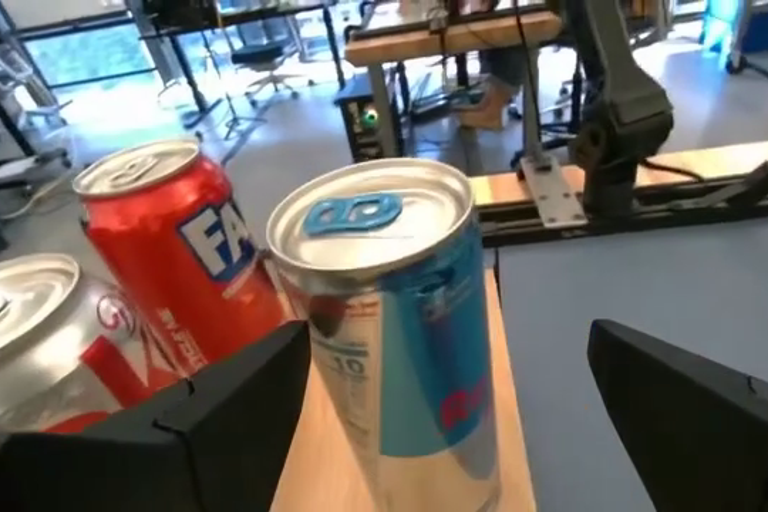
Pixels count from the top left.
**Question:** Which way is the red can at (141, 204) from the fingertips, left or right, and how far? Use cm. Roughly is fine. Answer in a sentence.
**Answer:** In the left-right direction, the red can at (141, 204) is displaced from the claw by 12 centimetres to the left.

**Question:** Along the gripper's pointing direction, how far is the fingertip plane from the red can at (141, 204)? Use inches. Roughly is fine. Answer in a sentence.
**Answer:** For the fingertips to be even with the red can at (141, 204), the arm must advance 3 inches.

